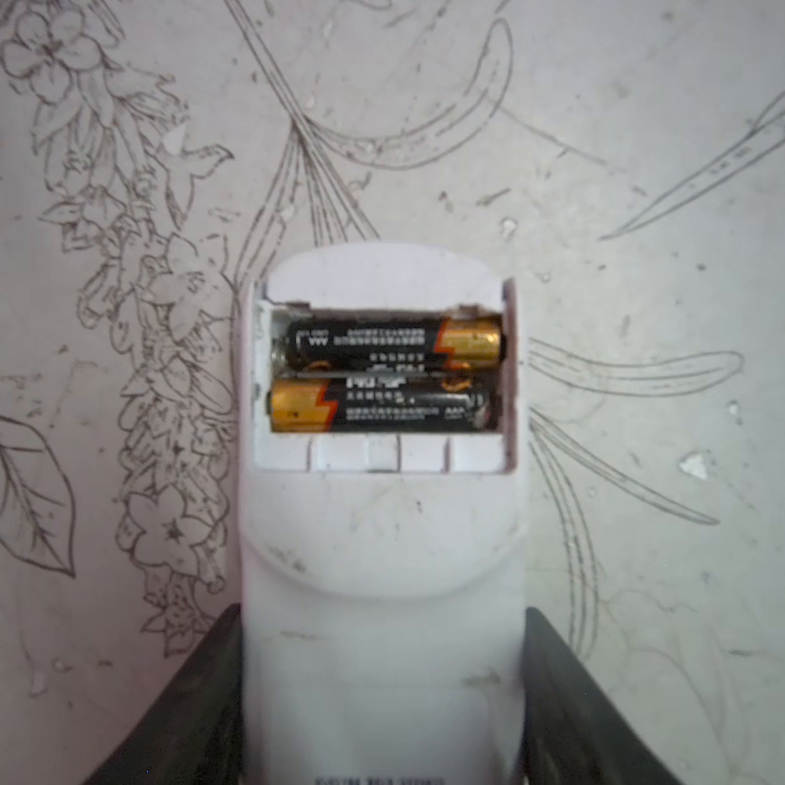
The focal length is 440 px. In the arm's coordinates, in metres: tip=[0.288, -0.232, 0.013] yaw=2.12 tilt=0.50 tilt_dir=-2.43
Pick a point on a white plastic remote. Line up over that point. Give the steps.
White plastic remote: at (381, 544)
Going straight down, the gripper lands at: (378, 638)
Offset right in the picture ≈ 0.002 m
Offset up in the picture ≈ 0.023 m
Picture right, in the arm's axes = (cos(yaw), sin(yaw)) = (cos(2.12), sin(2.12)) = (-0.522, 0.853)
Picture up, in the arm's axes = (-sin(yaw), cos(yaw)) = (-0.853, -0.522)
Move = offset right · picture right + offset up · picture up = 0.002 · (-0.522, 0.853) + 0.023 · (-0.853, -0.522) = (-0.021, -0.010) m
Target = tip + move = (0.288, -0.232) + (-0.021, -0.010) = (0.267, -0.242) m
Distance to move = √((-0.021)² + (-0.010)²) = 0.023 m
Already lined up (within 0.02 m)? 0.023 ≥ 0.02, so no
